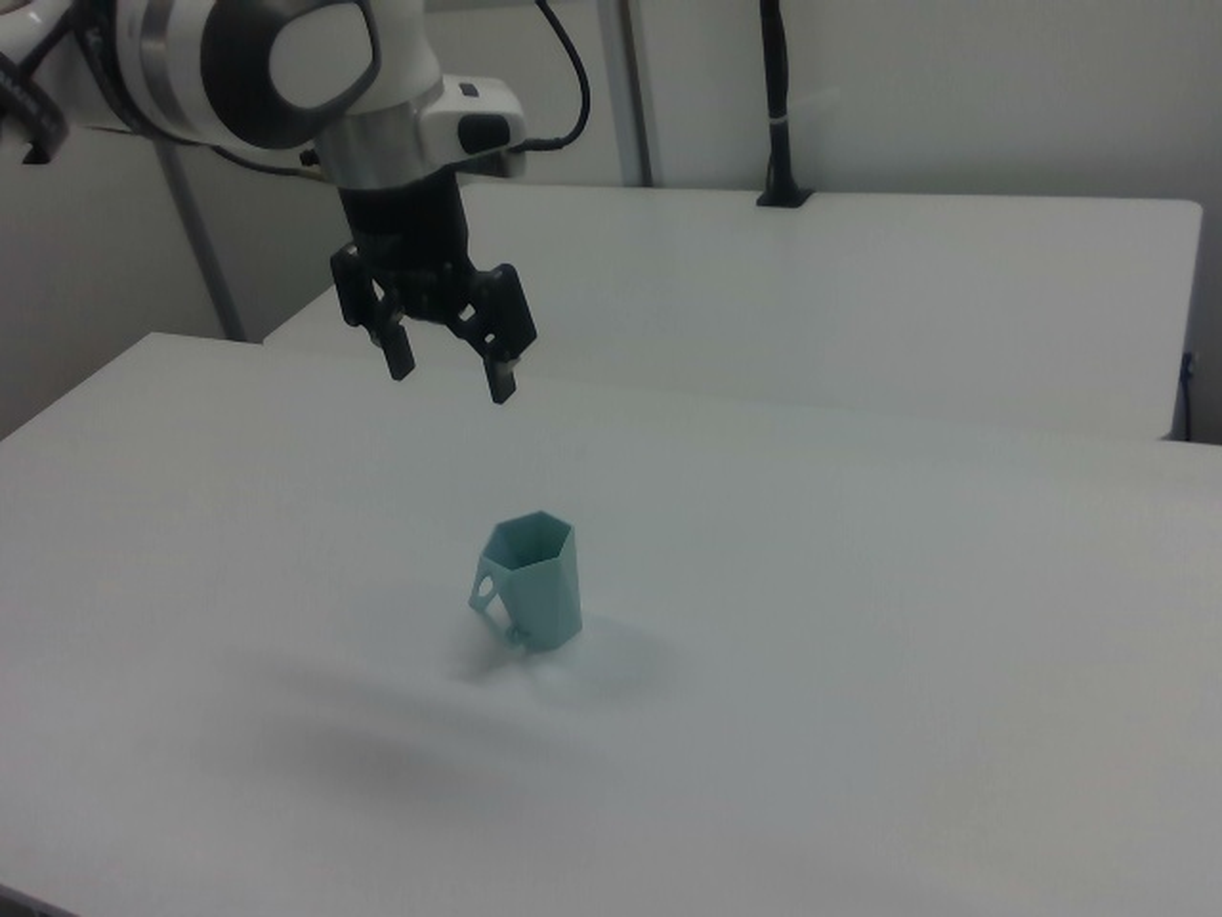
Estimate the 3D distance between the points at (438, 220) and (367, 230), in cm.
4.5
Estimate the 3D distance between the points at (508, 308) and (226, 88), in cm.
23.5
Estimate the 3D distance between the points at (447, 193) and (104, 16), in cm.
21.6
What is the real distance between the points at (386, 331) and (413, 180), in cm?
15.6
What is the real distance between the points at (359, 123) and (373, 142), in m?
0.013
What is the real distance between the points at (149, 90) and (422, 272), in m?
0.213
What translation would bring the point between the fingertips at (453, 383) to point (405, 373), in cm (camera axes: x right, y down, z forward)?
-3.8, -0.8, 1.9
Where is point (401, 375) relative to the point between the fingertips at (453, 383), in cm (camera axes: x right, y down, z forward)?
-4.0, -0.7, 1.5
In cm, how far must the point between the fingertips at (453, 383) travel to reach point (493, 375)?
5.5
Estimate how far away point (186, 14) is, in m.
0.573
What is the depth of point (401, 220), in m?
0.720
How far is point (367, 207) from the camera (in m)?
0.717
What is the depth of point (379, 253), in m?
0.737
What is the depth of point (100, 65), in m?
0.611
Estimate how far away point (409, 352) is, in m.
0.856
